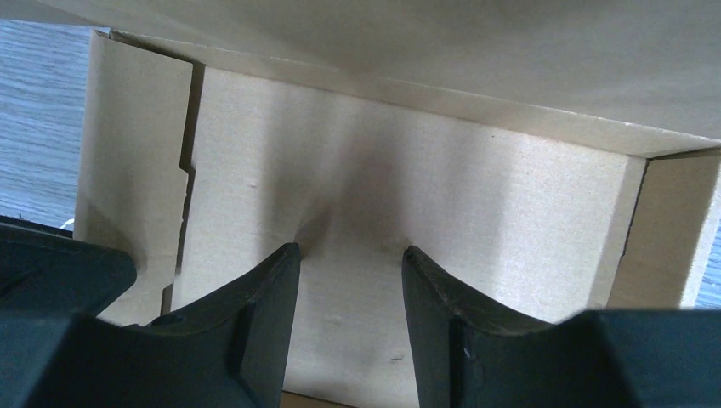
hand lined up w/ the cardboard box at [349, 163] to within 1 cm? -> No
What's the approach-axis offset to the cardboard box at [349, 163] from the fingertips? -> 26 mm
